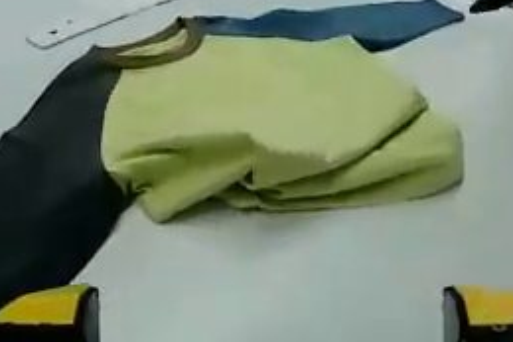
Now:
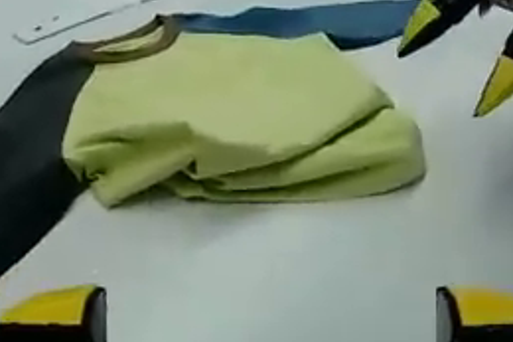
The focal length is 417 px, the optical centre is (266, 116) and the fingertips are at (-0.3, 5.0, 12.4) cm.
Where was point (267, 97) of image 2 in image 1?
[309, 103]
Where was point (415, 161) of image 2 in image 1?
[456, 163]
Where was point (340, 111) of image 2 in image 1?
[385, 115]
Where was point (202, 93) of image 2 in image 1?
[237, 99]
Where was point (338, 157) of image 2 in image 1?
[387, 161]
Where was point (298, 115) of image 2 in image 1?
[345, 121]
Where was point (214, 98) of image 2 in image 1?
[250, 104]
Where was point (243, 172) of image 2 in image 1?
[299, 181]
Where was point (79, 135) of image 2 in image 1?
[121, 146]
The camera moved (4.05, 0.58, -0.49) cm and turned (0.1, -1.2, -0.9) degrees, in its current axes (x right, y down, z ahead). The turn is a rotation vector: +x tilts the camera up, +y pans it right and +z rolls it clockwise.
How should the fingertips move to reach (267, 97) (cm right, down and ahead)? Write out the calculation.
In image 1: (309, 103)
Lens distortion: small
With the camera's turn undone = (309, 103) rotated by (-0.1, 1.2, 0.9) degrees = (318, 104)
Shift in x = 318 - 267 = 51 px
Pixels from centre = 318 - 266 = 52 px
Depth = (focal length × move right - pixels from centre × move ahead) / shift = (417 × 4.05 - 52 × (-0.49)) / 51 = (1688.85 - (-25.48)) / 51 = 1714.33 / 51 = 33.6 cm
Right of the camera = (x - centre x) × depth / focal length = (267 - 266) × 33.6 / 417 = 0.1 cm
Down from the camera = (y - centre y) × depth / focal length = (97 - 116) × 33.6 / 417 = -1.5 cm
Offset = (right, down, depth) - fingertips = (0.1, -1.5, 33.6) - (-0.3, 5.0, 12.4) = (0.4, -6.5, 21.2) cm
Between the fingers? no
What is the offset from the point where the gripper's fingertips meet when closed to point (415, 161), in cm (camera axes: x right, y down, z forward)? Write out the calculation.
In image 1: (456, 163)
Lens distortion: too large to triangulate
Estimated depth ≈ 29.7 cm
Right of the camera ≈ 11.2 cm
Down from the camera ≈ 3.3 cm
Offset = (right, down, depth) - fingertips = (11.2, 3.3, 29.7) - (-0.3, 5.0, 12.4) = (11.5, -1.7, 17.3) cm
Between the fingers? no
